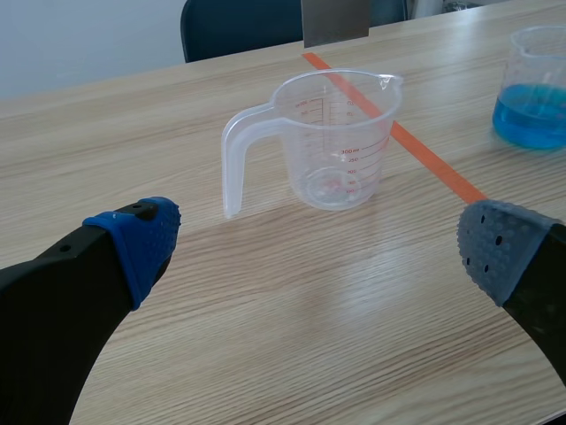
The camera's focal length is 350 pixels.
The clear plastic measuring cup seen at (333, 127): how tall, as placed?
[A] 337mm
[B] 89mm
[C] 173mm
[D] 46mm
[B]
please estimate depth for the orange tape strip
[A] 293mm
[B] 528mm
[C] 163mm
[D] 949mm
[A]
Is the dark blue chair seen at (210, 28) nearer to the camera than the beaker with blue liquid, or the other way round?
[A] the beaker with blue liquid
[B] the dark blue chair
[A]
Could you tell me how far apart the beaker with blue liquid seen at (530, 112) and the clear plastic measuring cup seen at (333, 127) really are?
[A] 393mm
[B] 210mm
[B]
